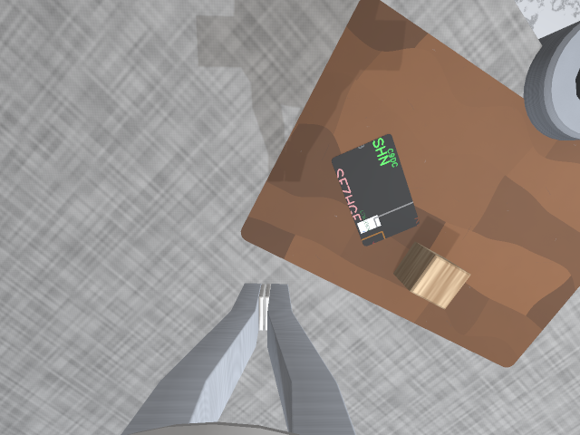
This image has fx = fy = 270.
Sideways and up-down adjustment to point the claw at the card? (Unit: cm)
Slide 9.0 cm to the right and 5.0 cm up.

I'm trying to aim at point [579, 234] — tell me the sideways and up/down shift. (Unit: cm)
Needs 28.5 cm to the right and 0.8 cm up to point at point [579, 234].

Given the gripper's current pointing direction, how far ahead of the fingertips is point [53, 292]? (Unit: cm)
8.8 cm forward.

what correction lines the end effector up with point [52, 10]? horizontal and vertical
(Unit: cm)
That's 15.9 cm to the left and 18.2 cm up.

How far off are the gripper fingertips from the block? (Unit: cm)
14.1 cm from the fingertips.

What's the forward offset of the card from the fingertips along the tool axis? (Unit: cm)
The card: 9.3 cm.

